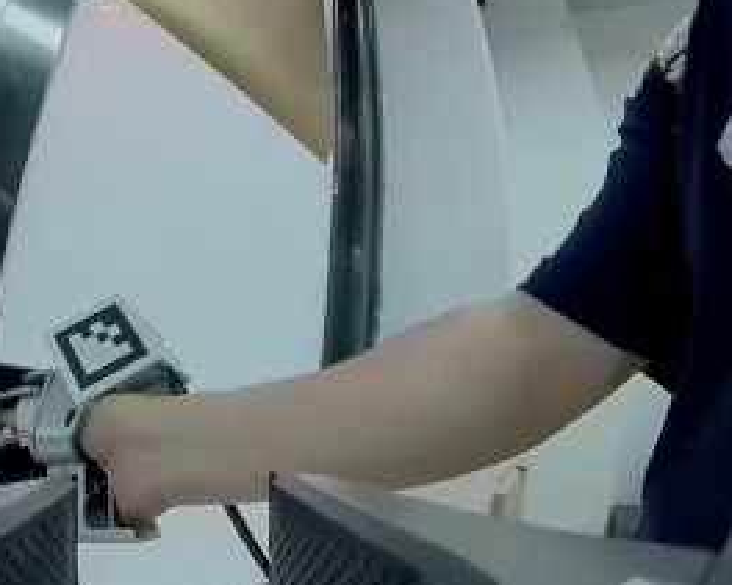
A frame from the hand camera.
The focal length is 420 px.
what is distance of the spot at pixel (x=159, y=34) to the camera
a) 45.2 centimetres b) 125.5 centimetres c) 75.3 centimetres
a)
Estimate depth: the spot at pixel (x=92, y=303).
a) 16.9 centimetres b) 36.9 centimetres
b)
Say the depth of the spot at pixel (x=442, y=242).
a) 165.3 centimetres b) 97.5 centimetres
b)
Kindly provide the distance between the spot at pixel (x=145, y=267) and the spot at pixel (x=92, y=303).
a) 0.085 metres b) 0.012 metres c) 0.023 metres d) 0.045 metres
a)
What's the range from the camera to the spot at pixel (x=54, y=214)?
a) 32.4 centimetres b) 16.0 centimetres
a)
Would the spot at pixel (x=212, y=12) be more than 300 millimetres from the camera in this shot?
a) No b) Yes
b)
